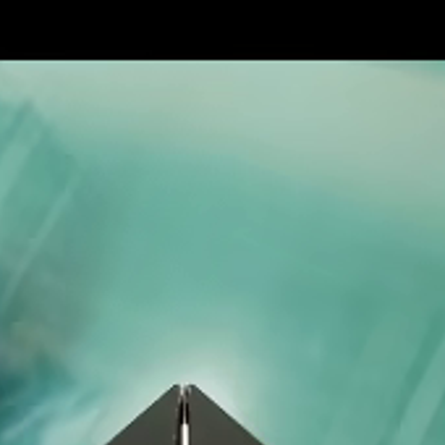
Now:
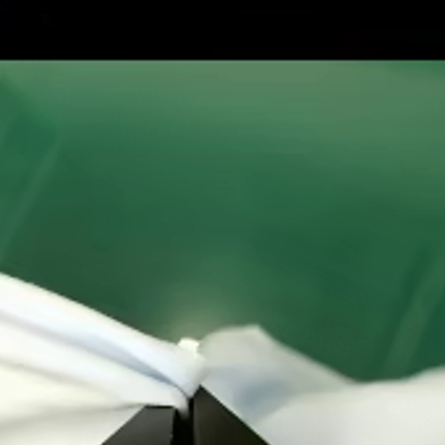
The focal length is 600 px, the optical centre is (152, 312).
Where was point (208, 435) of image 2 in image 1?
on the gripper
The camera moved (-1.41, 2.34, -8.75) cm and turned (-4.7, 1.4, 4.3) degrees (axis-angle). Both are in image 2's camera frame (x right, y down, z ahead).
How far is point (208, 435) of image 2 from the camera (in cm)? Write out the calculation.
Same point in image 1: it moves with the camera, so can't triangulate
Depth by eye ~ 13.2 cm
